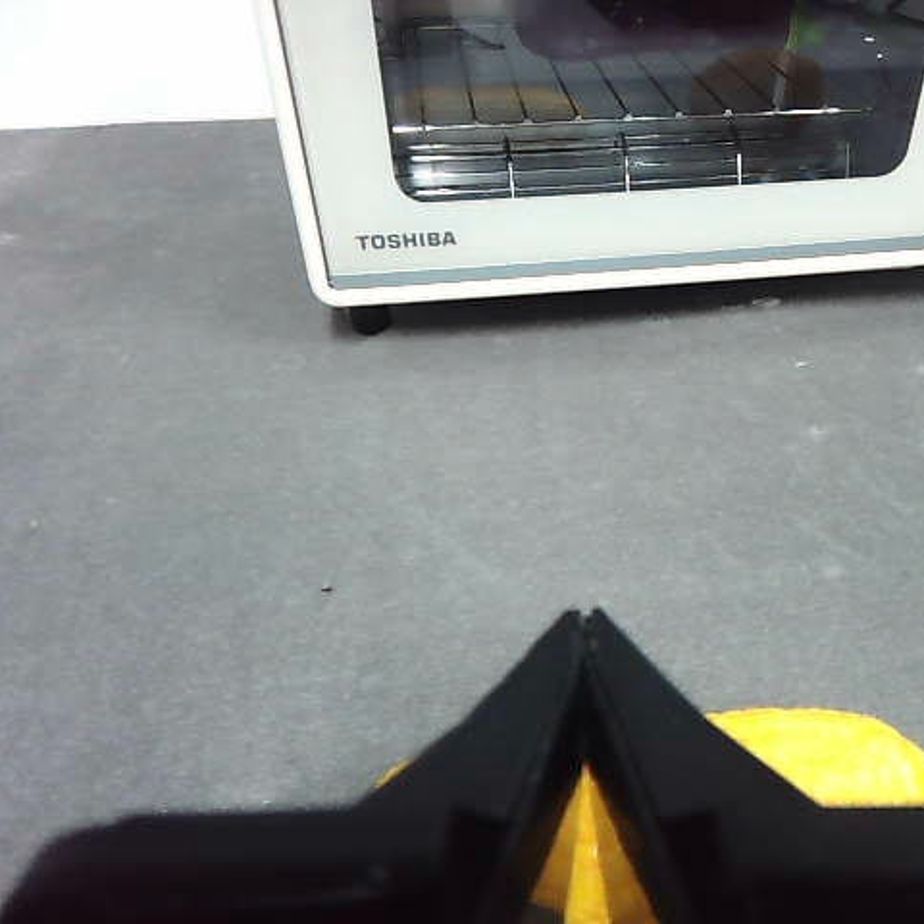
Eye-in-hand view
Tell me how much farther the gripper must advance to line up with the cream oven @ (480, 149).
27.6 cm.
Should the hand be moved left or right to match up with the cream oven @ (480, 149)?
Left.
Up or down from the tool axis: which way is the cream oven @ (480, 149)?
Up.
